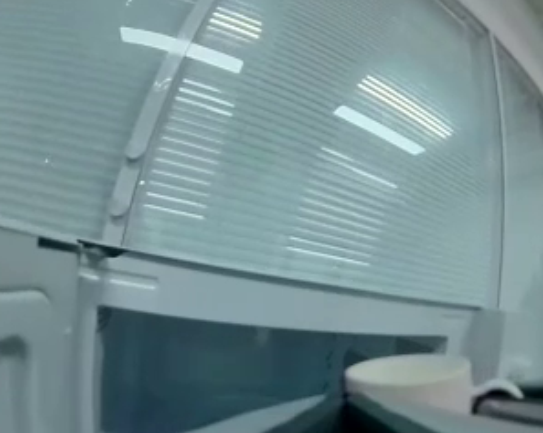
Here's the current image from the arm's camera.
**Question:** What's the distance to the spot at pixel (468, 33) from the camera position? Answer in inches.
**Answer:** 40.0 in.

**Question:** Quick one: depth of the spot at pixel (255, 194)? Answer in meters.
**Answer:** 0.536 m.

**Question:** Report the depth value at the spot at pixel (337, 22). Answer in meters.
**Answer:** 0.710 m.

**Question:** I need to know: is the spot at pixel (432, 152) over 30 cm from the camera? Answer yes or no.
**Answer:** Yes.

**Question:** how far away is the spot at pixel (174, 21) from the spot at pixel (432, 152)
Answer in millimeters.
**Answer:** 749 mm.

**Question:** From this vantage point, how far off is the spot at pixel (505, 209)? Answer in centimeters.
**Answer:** 86.6 cm.

